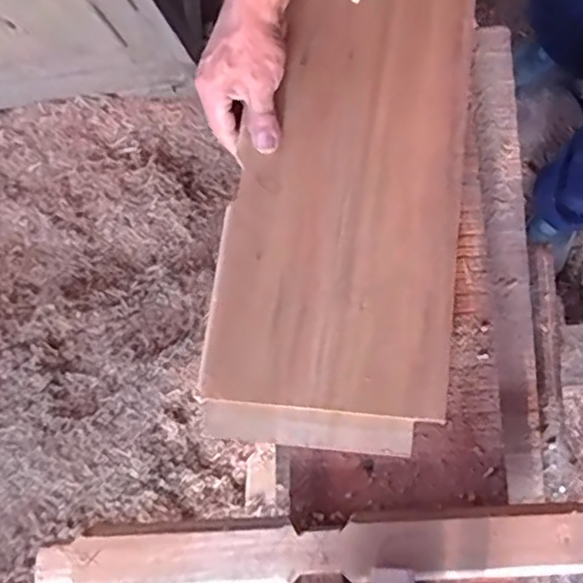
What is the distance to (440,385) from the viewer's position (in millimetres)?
473

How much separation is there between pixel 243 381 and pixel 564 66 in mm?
1015

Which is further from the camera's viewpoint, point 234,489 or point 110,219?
point 110,219

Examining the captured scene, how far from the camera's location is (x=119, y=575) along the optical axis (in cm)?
49.4

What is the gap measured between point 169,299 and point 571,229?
2.522 ft

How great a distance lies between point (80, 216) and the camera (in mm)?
1216

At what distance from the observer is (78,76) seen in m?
1.17

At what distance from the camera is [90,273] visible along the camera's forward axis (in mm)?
1187

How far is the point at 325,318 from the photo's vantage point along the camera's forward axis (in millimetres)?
507

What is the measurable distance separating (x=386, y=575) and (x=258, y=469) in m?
0.56

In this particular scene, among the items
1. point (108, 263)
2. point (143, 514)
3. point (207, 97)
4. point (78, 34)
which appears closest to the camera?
point (207, 97)

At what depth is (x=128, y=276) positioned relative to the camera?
1.17 metres

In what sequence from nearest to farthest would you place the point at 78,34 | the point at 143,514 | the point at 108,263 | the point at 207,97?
the point at 207,97 → the point at 143,514 → the point at 78,34 → the point at 108,263

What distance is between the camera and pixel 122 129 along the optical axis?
1246 mm

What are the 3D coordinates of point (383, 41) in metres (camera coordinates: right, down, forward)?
(0.087, -0.232, 0.564)

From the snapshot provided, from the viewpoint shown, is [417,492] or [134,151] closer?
[417,492]

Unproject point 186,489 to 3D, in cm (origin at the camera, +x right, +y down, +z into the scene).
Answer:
(-15.7, 30.8, 98.3)

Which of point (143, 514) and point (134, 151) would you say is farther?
point (134, 151)

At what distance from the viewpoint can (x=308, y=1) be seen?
583 millimetres

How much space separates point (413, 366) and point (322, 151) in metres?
0.21

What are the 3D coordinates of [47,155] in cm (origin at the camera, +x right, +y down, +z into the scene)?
(-45.5, -25.9, 126.0)

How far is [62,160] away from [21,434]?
522 mm

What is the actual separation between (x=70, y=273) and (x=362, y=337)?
32.32 inches
